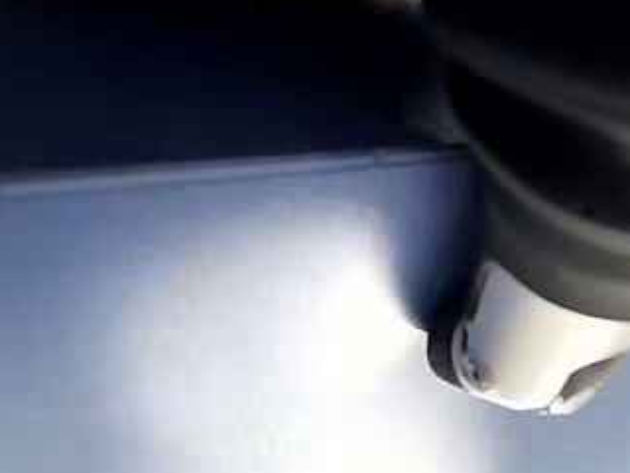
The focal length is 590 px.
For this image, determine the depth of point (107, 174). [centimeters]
6.2 centimetres.
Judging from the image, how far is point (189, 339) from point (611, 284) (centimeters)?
5.2 centimetres.
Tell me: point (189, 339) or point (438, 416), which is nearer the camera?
Point (189, 339).
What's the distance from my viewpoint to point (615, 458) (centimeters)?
16.8 centimetres.
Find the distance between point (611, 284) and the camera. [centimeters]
6.7 centimetres.
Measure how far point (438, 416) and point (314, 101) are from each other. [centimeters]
6.4 centimetres.
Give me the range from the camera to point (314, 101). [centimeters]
7.6 centimetres.
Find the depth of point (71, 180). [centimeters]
6.1 centimetres.
